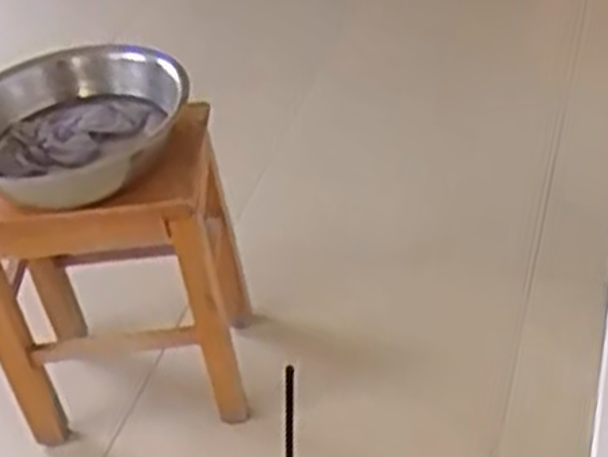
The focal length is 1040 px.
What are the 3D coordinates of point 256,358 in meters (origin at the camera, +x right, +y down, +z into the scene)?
(-0.077, 0.214, 1.744)

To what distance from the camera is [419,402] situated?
1696 millimetres

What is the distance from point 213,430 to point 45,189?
0.523 metres

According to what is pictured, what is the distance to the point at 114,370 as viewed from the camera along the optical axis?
5.730ft

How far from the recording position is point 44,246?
4.796ft

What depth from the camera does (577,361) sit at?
64.45 inches

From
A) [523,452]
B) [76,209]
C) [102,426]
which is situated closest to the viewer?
[76,209]

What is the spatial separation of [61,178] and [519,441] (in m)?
0.784

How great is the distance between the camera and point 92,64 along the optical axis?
1.549 metres

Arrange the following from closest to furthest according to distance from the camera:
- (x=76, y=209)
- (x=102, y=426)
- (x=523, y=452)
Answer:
(x=76, y=209) < (x=523, y=452) < (x=102, y=426)

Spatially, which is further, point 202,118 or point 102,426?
point 102,426

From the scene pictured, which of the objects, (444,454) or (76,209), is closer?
(76,209)

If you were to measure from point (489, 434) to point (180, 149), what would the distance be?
636 millimetres

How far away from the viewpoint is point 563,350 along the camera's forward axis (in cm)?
166.1

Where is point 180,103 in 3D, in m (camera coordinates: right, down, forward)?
(-0.174, -0.177, 1.491)

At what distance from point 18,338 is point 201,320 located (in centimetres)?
26.1

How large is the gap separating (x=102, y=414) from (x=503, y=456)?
65.1 cm

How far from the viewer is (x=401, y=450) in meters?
1.621

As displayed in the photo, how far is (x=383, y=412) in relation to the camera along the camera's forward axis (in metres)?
1.671

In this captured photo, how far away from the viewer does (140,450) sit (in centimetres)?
183.7

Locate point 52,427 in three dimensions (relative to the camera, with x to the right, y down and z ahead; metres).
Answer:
(-0.397, 0.315, 1.710)

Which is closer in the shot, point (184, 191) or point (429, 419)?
point (184, 191)

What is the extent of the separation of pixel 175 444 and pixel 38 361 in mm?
289
